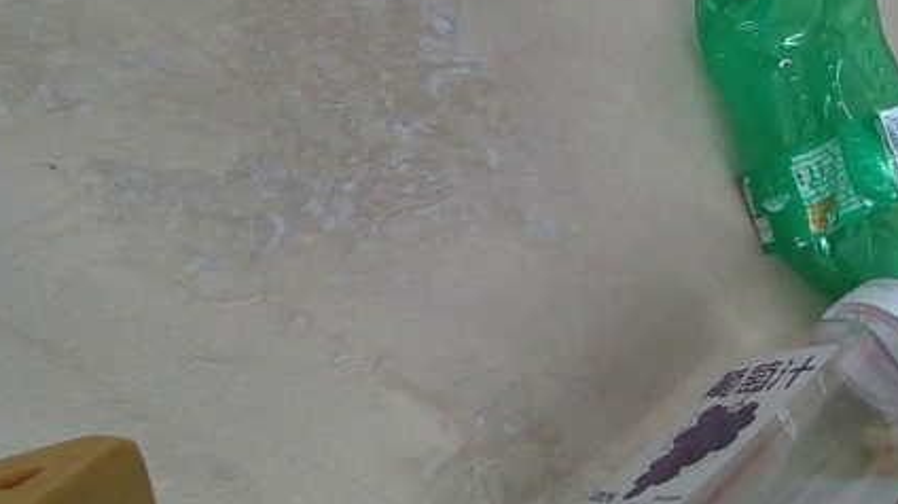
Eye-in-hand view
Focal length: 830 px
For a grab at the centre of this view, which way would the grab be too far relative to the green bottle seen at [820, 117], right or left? left
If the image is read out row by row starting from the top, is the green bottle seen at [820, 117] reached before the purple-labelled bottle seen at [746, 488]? yes
